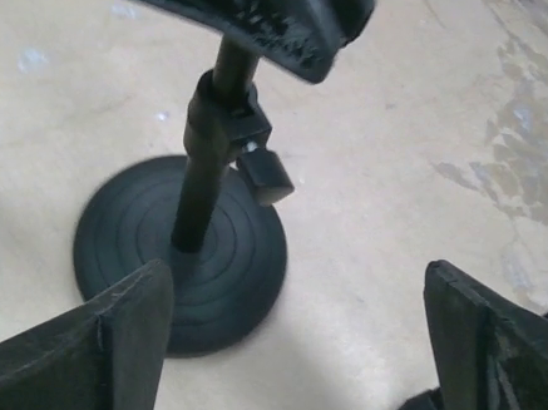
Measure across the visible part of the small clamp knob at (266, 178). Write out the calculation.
True span ~ 2.0 cm
Endpoints: (247, 144), (279, 199)
Span in the image = sqrt((279 - 247)**2 + (199 - 144)**2) = 64 px
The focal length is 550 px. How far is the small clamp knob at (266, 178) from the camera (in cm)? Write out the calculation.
Distance from the camera = focal length * true span / span in the image = 550 * 2.0 / 64 = 17.2 cm
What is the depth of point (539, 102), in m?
0.424
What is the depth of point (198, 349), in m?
0.270
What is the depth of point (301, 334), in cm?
29.7
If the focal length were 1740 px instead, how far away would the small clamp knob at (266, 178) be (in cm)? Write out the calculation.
Distance from the camera = focal length * true span / span in the image = 1740 * 2.0 / 64 = 54.4 cm
